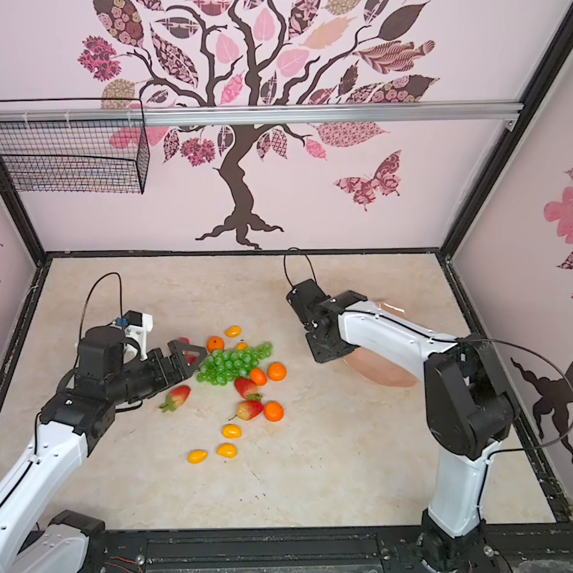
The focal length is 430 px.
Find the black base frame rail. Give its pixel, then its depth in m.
(541, 570), 0.745 m
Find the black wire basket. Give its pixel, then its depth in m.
(31, 144), 0.956 m
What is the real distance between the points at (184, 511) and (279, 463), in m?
0.206
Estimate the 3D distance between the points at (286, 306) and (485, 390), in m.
0.611
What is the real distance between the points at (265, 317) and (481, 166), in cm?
66.1
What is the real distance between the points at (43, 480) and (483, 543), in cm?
76.1
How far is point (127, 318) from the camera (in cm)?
74.1
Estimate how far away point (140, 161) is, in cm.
83.3
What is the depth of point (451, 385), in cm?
50.8
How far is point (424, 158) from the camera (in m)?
1.074
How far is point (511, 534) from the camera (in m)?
0.790
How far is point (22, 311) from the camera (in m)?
1.168
